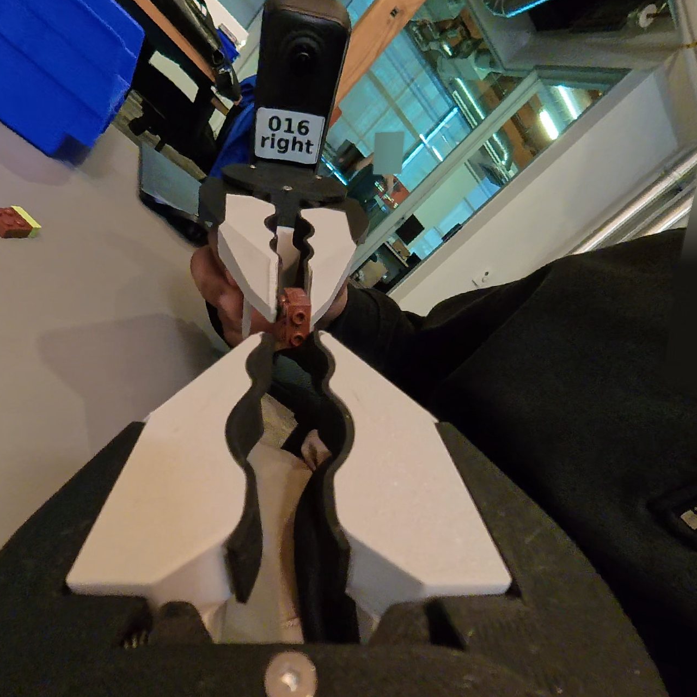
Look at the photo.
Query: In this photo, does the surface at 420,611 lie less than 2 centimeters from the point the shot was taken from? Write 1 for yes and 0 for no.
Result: 0
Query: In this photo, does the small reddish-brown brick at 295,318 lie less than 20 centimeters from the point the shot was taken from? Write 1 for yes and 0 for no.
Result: 1
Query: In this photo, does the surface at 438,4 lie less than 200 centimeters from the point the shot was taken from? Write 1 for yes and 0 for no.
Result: 0
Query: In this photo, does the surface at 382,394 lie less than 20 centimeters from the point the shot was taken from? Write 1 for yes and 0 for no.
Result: 1
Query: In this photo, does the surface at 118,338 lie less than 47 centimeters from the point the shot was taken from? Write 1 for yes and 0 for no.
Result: 1
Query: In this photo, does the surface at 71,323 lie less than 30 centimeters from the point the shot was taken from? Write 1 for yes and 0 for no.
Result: 1
